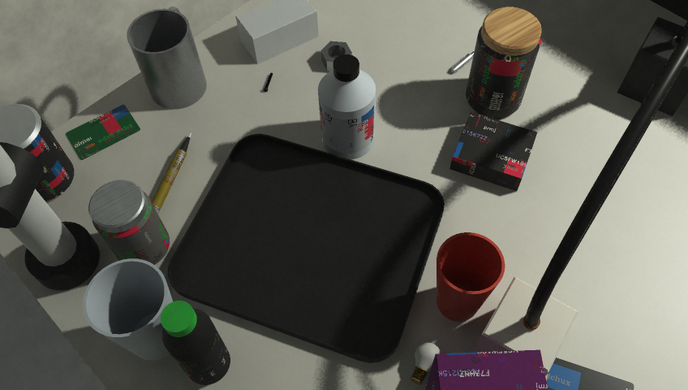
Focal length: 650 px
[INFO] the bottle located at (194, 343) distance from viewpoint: 60.4 cm
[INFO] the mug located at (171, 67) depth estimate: 82.1 cm
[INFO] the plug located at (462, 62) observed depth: 90.8 cm
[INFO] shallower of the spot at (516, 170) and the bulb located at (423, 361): The bulb located at (423, 361)
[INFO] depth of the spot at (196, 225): 79.0 cm
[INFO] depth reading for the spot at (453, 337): 71.3 cm
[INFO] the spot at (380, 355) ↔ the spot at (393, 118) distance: 32.8 cm
